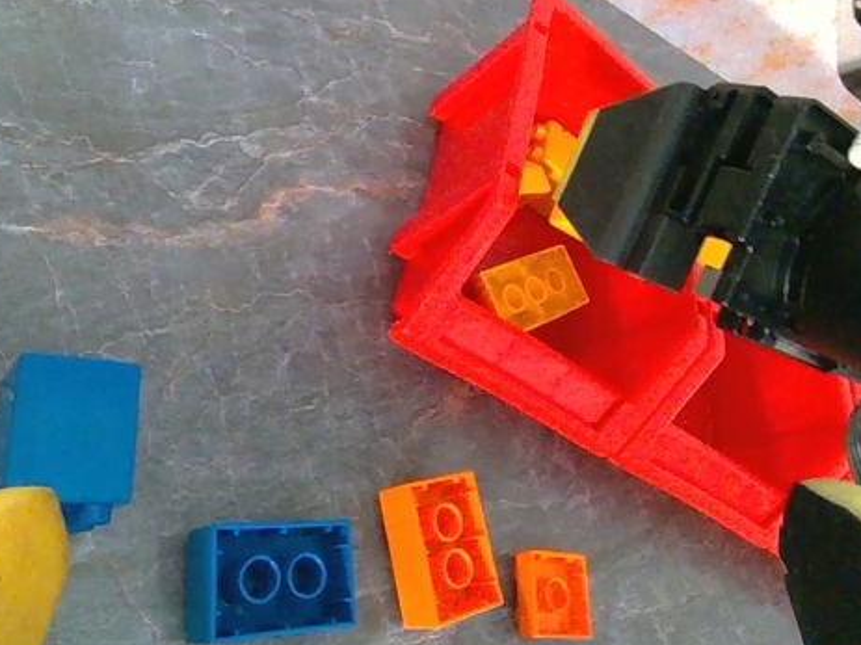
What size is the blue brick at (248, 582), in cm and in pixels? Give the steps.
Actual size ≈ 5.1 cm
Endpoints: (187, 586), (354, 577)
Size in the image = √((354 − 187)² + (586 − 577)²) = 167 px
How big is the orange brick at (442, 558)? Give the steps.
Actual size ≈ 4.9 cm
Endpoints: (427, 479), (455, 621)
Size in the image = √((455 − 427)² + (621 − 479)²) = 145 px
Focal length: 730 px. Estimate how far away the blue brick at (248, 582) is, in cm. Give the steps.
Distance = focal length × actual size / size in the image = 730 × 5.1 / 167 = 22.3 cm
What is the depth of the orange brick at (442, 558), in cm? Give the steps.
Distance = focal length × actual size / size in the image = 730 × 4.9 / 145 = 24.7 cm
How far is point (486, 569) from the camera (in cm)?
26.6
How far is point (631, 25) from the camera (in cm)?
58.3
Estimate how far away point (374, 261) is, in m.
0.320
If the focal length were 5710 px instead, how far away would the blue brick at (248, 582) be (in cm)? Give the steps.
Distance = focal length × actual size / size in the image = 5710 × 5.1 / 167 = 174.4 cm
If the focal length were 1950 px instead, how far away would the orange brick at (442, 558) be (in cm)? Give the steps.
Distance = focal length × actual size / size in the image = 1950 × 4.9 / 145 = 65.9 cm
